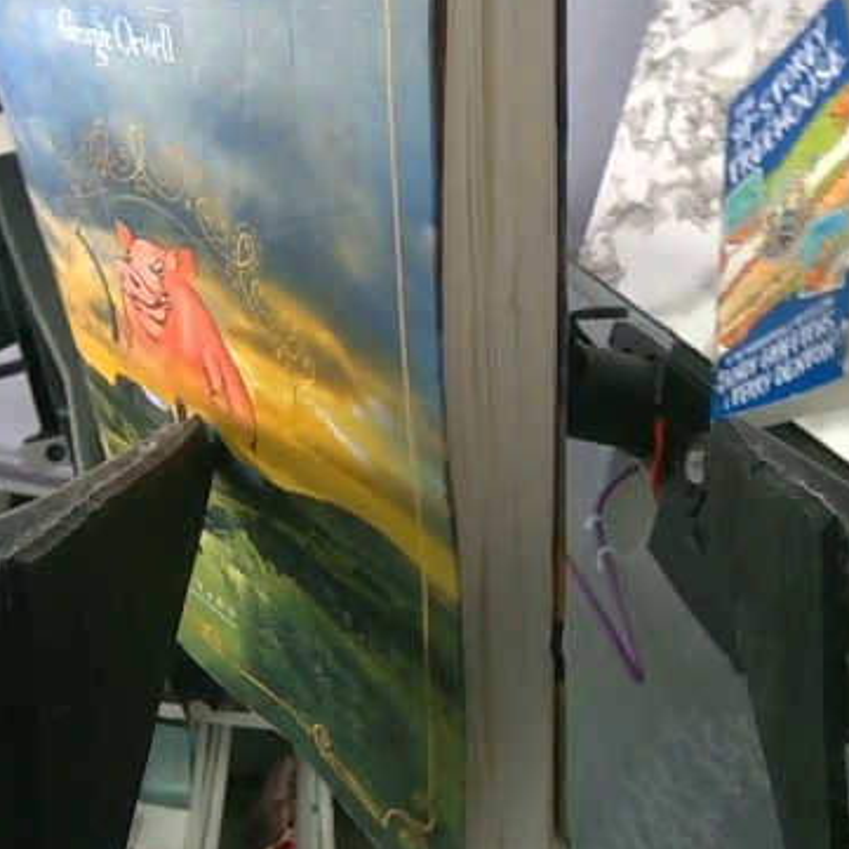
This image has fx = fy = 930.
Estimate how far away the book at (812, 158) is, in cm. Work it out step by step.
True size ≈ 20.1 cm
Edges: (812, 19), (812, 412)
Size in the image = 412 − 19 = 393 px
Distance from the camera = focal length × true size / size in the image = 930 × 20.1 / 393 = 47.6 cm
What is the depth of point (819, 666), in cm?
9.6
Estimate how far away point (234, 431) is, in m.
0.143
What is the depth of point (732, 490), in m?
0.131
